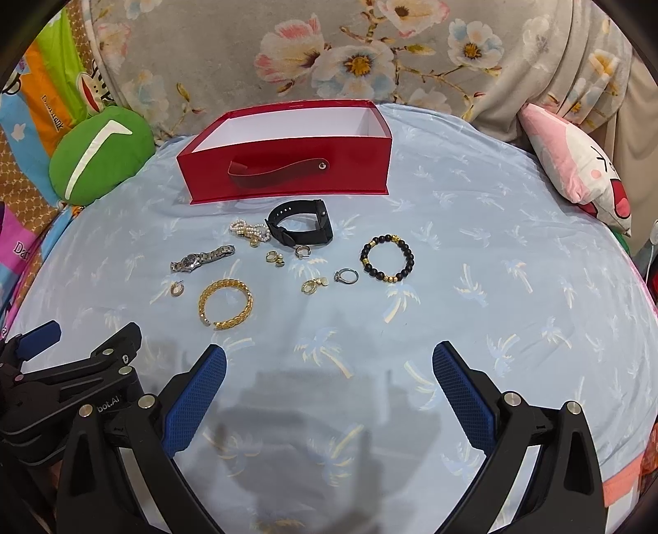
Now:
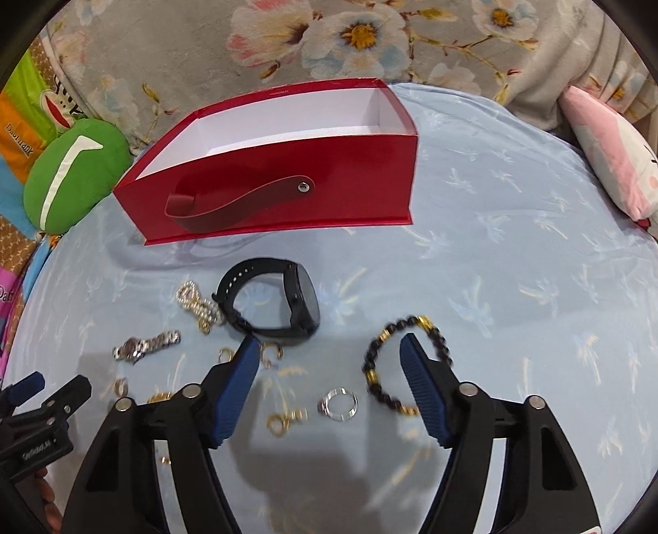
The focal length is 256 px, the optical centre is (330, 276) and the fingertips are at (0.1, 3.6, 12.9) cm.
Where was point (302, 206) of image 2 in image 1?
[317, 180]
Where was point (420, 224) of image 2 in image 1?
[393, 195]
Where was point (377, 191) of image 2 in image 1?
[365, 171]
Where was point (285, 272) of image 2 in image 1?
[316, 204]
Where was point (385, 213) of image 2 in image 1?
[371, 187]
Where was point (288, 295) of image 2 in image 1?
[319, 213]
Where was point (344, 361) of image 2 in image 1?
[349, 255]
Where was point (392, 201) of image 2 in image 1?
[375, 180]
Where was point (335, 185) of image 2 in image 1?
[338, 167]
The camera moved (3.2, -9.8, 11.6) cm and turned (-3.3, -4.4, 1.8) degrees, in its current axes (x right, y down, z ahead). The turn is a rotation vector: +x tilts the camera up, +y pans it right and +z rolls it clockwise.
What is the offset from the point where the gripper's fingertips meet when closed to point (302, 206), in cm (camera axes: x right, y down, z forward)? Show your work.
Same point in image 1: (317, 180)
Lens distortion: too large to triangulate
Depth by eye ≈ 23.1 cm
Right of the camera ≈ -2.6 cm
Down from the camera ≈ -6.5 cm
Offset = (right, down, depth) - fingertips = (-2.6, -6.5, 23.1) - (0.1, 3.6, 12.9) = (-2.7, -10.1, 10.2) cm
Would closing now pinch that exact spot? no
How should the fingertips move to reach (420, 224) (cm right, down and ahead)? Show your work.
Same point in image 1: (393, 195)
Lens distortion: too large to triangulate
Depth by eye ≈ 23.6 cm
Right of the camera ≈ 8.8 cm
Down from the camera ≈ -5.0 cm
Offset = (right, down, depth) - fingertips = (8.8, -5.0, 23.6) - (0.1, 3.6, 12.9) = (8.7, -8.6, 10.7) cm
Would closing now pinch that exact spot? no
